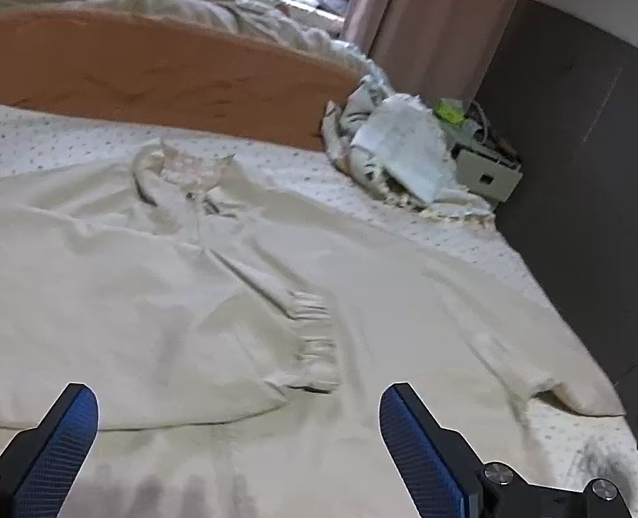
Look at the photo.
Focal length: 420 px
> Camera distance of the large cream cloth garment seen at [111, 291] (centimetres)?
~33.0 cm.
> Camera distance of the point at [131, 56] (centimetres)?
~58.0 cm.
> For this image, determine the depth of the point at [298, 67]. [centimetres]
~74.2 cm.
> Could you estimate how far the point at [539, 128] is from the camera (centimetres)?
~144.8 cm.
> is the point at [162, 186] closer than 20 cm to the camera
No.
